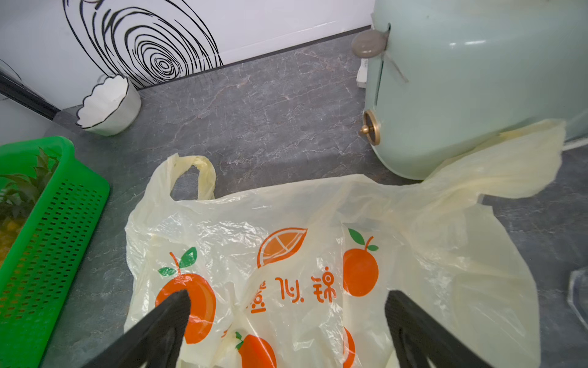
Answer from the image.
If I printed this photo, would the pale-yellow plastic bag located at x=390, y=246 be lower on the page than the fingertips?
no

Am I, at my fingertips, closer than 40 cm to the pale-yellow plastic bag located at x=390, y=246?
yes

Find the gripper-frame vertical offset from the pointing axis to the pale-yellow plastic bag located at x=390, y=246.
down 6.9 cm

